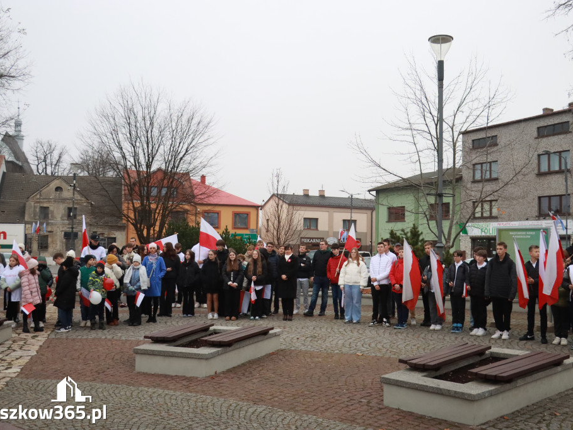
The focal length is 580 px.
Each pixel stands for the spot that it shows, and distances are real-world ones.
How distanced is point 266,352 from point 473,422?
4282mm

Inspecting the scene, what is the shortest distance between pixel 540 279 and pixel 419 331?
9.00 ft

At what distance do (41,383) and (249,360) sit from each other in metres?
2.96

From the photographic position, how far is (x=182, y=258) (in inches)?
736

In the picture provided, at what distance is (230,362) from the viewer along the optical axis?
839 centimetres

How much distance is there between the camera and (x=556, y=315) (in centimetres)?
1058

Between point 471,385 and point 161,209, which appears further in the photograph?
point 161,209

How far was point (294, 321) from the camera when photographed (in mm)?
13726

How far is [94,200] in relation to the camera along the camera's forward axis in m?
61.2

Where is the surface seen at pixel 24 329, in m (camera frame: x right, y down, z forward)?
(-5.46, 2.38, 12.02)

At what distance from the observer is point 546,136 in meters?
40.9

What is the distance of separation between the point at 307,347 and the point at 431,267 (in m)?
4.03

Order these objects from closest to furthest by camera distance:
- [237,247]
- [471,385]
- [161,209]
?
[471,385]
[237,247]
[161,209]

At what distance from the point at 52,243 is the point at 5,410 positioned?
57.0 metres

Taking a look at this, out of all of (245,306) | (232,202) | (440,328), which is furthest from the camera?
(232,202)

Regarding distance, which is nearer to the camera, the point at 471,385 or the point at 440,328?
the point at 471,385

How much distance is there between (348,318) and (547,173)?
3258 cm

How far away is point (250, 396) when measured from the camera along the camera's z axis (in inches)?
270

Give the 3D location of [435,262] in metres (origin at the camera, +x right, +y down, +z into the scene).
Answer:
(3.24, 1.03, 12.45)

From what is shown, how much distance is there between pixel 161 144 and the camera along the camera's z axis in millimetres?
34930

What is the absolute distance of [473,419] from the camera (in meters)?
5.69

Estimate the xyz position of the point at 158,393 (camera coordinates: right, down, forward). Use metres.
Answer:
(-1.56, 2.17, 7.04)

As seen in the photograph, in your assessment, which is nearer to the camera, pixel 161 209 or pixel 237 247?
pixel 237 247
